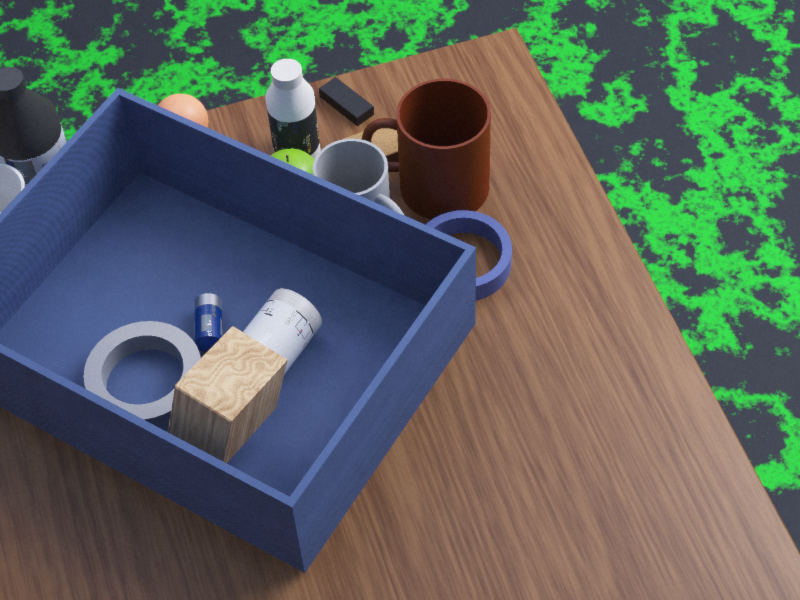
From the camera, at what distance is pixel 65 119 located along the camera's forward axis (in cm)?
255.9

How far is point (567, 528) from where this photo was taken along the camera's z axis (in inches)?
53.62

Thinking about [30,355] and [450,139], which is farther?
[450,139]

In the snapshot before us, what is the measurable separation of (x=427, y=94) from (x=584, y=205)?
194 mm

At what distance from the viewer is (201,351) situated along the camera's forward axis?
1480mm

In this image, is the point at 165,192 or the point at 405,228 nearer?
the point at 405,228

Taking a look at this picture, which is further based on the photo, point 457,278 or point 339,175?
point 339,175

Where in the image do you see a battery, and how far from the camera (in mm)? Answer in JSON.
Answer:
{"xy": [207, 320], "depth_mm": 1469}

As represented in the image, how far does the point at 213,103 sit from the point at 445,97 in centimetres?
108.9

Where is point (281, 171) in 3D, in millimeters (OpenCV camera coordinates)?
(-111, -120, 1461)

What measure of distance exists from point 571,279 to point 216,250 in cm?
35.1

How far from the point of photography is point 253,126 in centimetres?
164.8

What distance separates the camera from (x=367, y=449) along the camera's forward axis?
1.358 meters

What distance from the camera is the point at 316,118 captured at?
158.1 cm

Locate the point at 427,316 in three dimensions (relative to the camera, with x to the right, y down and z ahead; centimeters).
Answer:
(2.4, 1.4, 135.2)

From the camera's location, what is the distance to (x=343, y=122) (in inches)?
64.83

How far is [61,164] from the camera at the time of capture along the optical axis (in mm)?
1479

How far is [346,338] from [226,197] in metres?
0.197
